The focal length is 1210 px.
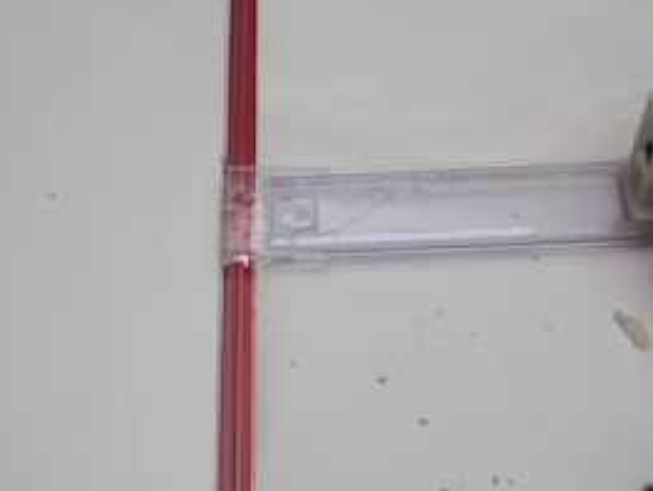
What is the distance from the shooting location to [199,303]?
393 millimetres

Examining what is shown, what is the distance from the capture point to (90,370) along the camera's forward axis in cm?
37.9

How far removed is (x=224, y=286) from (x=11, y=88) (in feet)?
0.408

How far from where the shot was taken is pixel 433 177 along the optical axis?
419mm

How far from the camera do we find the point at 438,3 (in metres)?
0.468

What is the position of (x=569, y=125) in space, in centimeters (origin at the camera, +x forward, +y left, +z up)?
(43.0, -8.4, 4.1)

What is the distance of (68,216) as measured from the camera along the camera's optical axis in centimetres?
41.5

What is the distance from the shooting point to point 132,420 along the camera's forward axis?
14.49 inches

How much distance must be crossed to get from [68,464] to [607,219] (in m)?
0.191

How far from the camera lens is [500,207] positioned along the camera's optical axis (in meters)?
0.411

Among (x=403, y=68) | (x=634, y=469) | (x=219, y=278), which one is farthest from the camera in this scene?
(x=403, y=68)

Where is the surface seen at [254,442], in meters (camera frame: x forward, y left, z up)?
(0.362, 0.022, -0.059)

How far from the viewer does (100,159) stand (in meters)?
0.430

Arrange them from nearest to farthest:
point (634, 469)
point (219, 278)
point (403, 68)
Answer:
point (634, 469), point (219, 278), point (403, 68)

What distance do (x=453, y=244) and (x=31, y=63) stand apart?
0.177 m

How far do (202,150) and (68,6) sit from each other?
0.094 metres

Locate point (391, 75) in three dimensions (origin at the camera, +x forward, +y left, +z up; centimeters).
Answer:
(44.7, -2.3, 6.2)

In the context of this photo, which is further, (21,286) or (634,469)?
(21,286)

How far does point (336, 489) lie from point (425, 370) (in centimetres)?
4.8

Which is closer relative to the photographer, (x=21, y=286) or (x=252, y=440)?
(x=252, y=440)

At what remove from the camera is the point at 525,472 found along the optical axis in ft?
1.163

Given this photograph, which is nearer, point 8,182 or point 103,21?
point 8,182

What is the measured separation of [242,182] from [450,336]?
0.305ft
